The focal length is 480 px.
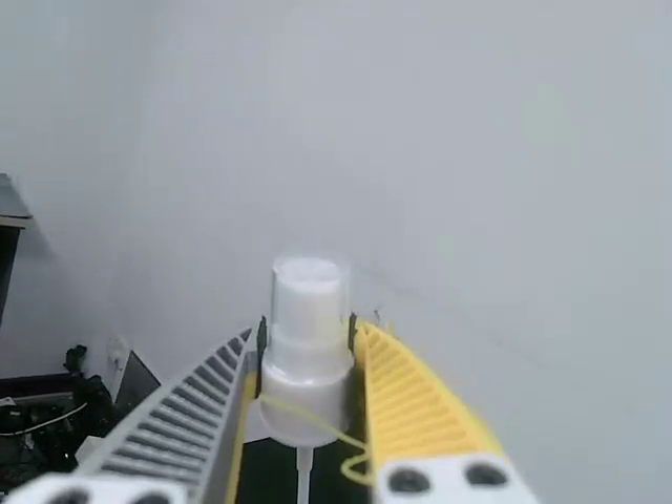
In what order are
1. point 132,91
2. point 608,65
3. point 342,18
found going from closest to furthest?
point 608,65, point 342,18, point 132,91

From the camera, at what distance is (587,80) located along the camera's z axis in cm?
44.3

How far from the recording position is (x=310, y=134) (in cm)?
67.5

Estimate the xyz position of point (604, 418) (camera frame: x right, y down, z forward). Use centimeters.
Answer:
(25.1, 15.4, 43.1)

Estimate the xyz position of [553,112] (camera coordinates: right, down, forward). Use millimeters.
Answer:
(221, -129, 462)

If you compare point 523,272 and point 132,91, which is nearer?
point 523,272

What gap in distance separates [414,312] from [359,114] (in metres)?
0.261

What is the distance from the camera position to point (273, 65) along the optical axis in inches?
28.69

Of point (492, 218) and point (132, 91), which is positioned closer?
point (492, 218)

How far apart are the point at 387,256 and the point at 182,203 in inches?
18.46

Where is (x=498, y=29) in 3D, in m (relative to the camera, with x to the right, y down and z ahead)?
(0.180, -0.225, 0.498)

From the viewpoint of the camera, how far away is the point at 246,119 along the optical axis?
2.532 ft

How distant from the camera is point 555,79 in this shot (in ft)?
1.514

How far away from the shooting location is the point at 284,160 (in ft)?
2.331

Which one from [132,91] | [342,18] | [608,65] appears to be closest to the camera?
[608,65]

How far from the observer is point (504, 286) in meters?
0.491

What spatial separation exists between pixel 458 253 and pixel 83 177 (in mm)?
946

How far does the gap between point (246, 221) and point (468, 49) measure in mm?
416

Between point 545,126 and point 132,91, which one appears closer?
point 545,126

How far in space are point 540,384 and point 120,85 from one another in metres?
0.977

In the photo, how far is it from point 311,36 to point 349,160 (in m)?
0.196

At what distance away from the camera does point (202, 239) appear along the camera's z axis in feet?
2.796

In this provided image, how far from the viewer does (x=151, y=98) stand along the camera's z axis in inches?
37.54
